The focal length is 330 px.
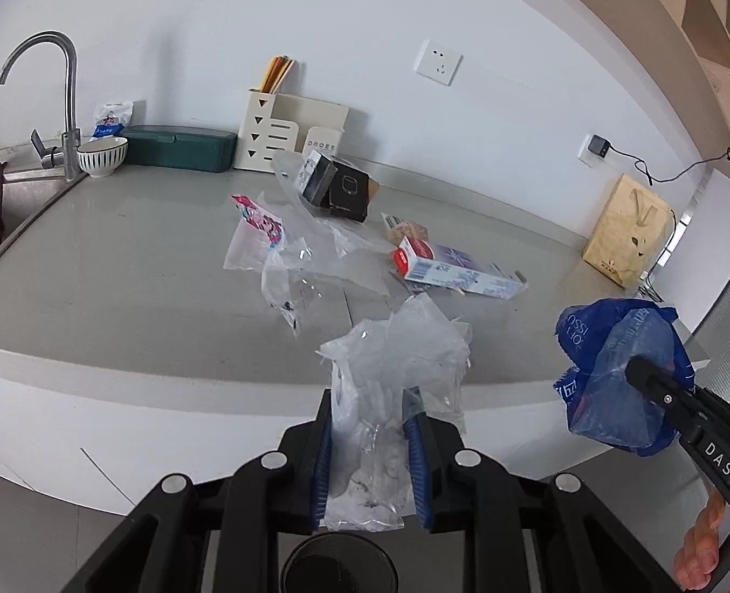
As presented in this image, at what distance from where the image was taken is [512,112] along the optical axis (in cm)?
71.5

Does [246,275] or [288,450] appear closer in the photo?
[288,450]

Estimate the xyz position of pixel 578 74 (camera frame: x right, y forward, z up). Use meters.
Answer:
(0.596, 0.641, 0.643)

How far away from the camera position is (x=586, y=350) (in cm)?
17.4

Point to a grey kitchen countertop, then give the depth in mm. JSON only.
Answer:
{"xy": [129, 277], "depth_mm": 294}

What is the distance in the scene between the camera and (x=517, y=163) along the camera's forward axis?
0.81 meters

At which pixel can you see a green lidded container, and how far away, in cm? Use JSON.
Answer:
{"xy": [177, 146], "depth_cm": 52.5}

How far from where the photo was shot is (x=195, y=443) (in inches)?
12.23

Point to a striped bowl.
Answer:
(101,156)

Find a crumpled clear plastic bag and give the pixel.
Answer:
(399, 363)

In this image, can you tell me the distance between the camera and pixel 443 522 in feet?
0.20

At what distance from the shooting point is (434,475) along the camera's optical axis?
7.2 centimetres

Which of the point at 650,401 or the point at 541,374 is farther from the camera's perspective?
the point at 541,374

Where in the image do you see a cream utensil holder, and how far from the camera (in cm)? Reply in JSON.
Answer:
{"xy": [275, 132], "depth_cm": 58.0}

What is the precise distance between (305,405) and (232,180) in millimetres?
463

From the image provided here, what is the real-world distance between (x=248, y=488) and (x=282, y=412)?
23.1cm

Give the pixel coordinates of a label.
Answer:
(406, 229)

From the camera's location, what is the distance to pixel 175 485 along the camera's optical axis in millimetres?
60

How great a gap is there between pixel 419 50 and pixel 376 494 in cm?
79.8

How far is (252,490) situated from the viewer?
2.48 inches

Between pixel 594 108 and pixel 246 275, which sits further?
pixel 594 108

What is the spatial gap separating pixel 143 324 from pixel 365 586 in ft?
2.95

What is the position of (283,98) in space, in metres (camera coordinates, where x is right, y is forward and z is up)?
(-0.164, 0.571, 0.397)
